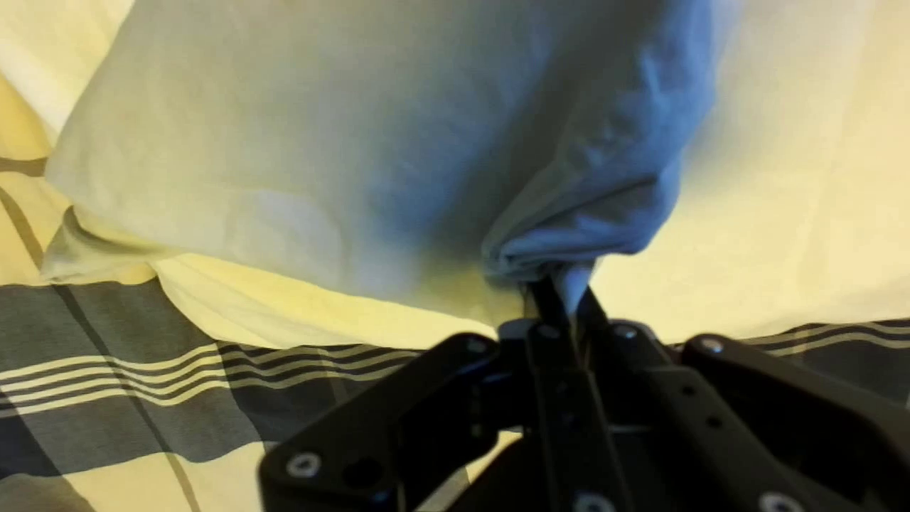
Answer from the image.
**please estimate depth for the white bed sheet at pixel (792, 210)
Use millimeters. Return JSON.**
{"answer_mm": 192}

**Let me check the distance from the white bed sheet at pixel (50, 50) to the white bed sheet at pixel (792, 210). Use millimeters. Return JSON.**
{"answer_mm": 277}

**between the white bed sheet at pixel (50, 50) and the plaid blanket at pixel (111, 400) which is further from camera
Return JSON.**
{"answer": "plaid blanket"}

